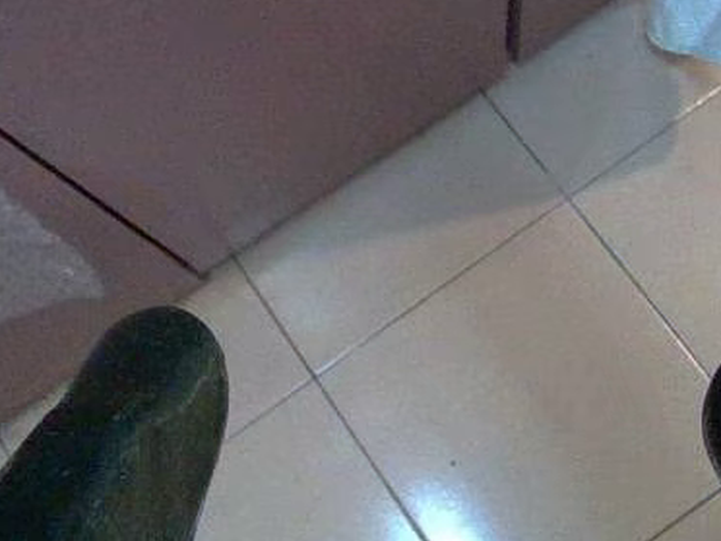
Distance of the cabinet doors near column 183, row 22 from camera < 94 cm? Yep.
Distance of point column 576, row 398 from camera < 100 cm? Yep.
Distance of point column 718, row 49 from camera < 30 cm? Nope.
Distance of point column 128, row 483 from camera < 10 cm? Yep.
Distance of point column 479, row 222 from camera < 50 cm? Nope.
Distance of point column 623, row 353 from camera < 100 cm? Yep.
